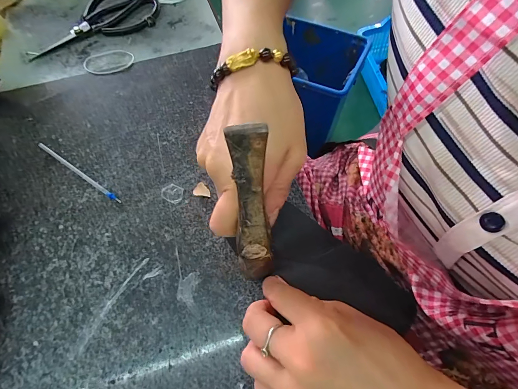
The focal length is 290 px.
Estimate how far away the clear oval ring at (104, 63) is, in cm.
39.4
